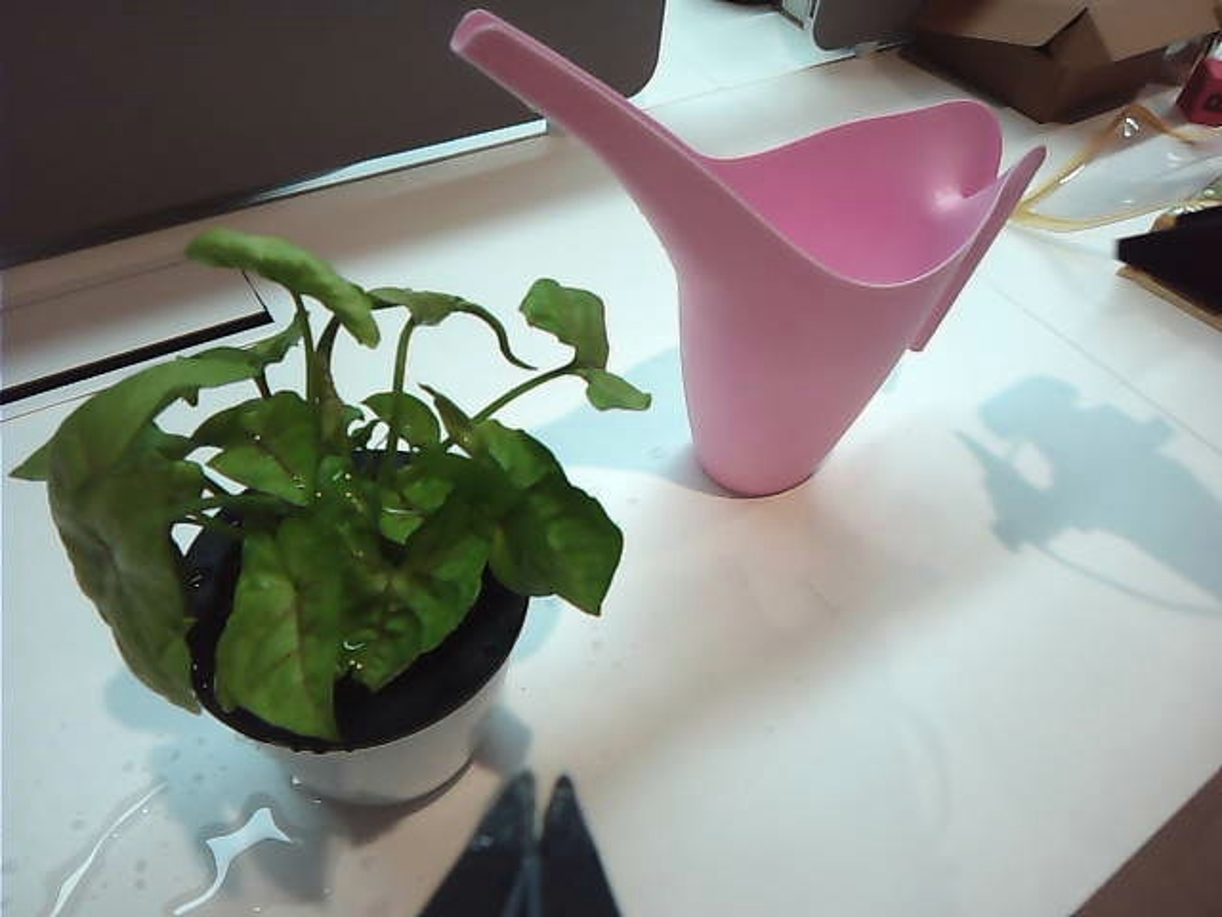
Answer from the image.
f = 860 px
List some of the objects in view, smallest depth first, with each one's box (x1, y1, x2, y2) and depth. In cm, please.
potted green plant: [13, 229, 649, 800], 25.1 cm
pink watering can: [451, 11, 1043, 495], 38.6 cm
black monitor: [0, 0, 664, 267], 59.5 cm
brown cardboard box: [915, 0, 1222, 122], 88.6 cm
clear plastic bag: [1012, 105, 1222, 231], 88.9 cm

